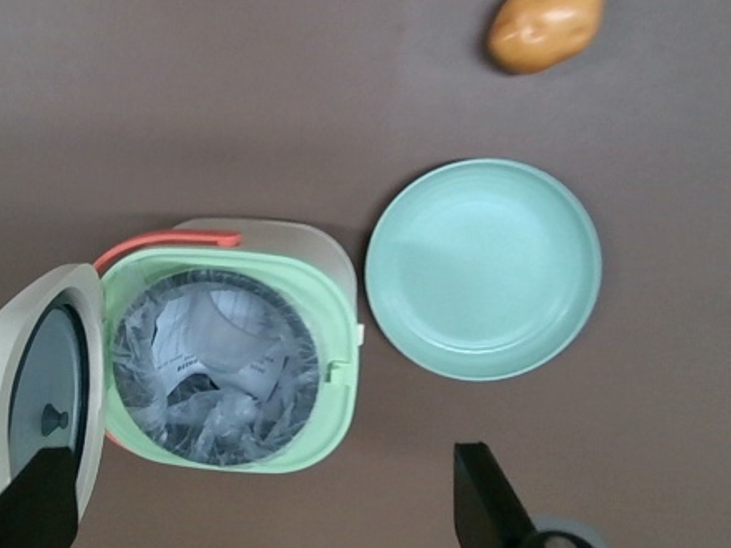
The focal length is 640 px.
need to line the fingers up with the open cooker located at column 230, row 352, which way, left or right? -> left
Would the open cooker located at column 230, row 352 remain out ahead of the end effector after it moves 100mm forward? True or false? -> true
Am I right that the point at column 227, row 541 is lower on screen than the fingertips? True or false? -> true
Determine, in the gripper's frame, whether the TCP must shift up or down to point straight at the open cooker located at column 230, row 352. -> down
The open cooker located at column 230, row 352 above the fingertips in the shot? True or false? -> true
